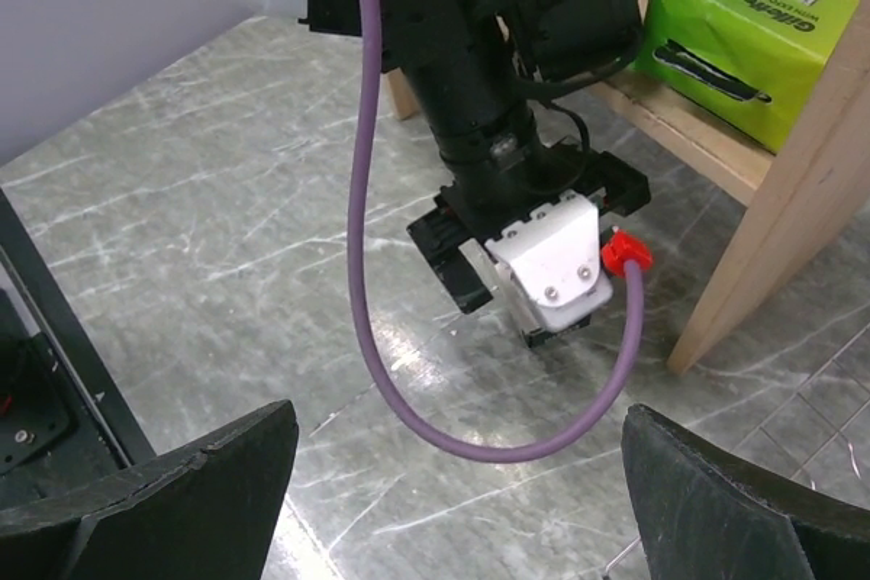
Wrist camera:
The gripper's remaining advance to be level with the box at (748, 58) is 17.5 cm.
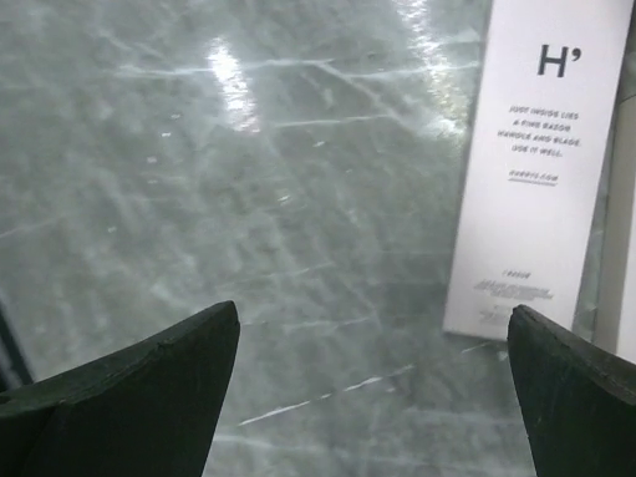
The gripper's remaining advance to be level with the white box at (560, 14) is 12.1 cm.
